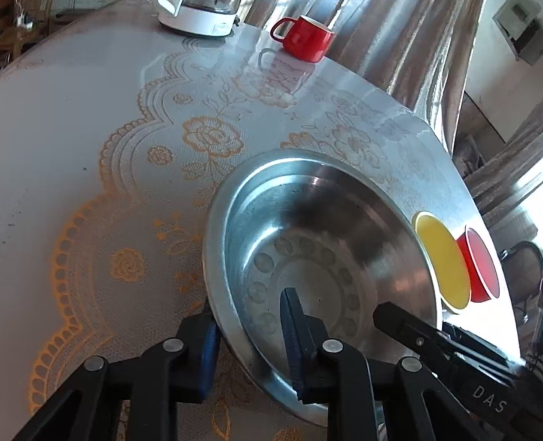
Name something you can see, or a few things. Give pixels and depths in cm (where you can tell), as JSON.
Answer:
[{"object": "red mug", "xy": [305, 38], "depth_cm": 43.3}, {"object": "round table", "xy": [17, 184]}, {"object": "wide steel bowl", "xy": [322, 235], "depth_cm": 20.4}]

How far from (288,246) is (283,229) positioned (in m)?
0.013

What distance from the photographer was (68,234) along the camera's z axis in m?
0.126

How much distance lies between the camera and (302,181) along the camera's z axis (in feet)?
0.590

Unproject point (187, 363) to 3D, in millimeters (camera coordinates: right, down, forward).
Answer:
(-26, 45, 71)

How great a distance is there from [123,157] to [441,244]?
1.103ft

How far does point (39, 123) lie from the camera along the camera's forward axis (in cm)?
14.9

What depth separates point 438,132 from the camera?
160.5cm

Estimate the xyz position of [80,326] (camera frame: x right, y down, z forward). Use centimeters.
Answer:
(-10.0, 5.7, 10.5)

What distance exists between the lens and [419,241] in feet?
0.610

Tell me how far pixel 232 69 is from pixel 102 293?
0.322 meters

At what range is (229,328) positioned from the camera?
9.3 cm

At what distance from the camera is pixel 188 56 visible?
298 millimetres

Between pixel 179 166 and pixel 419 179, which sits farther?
pixel 419 179

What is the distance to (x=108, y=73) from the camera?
0.216 metres

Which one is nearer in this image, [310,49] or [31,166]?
[31,166]

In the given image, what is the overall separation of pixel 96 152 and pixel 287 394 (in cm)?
19.9

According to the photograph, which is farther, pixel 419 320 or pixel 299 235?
pixel 299 235
